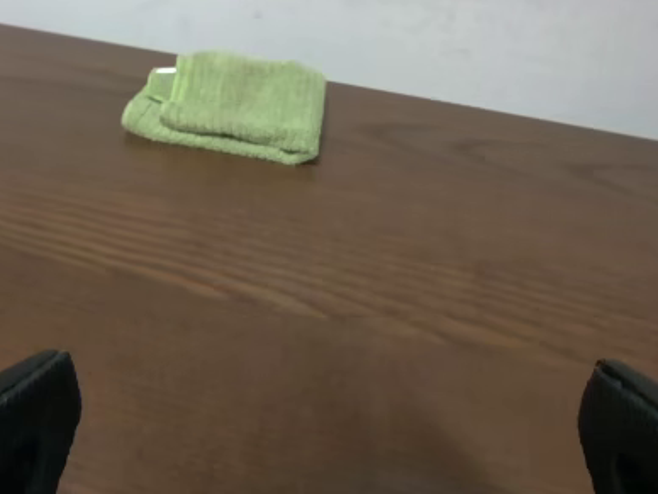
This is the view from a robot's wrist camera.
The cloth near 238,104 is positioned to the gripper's left.
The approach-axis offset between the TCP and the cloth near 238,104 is 0.394 m.
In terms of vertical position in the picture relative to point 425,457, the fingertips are further up.
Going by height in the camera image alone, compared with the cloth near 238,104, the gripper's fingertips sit lower.
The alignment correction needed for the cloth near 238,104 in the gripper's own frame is 0.078 m left and 0.074 m down.
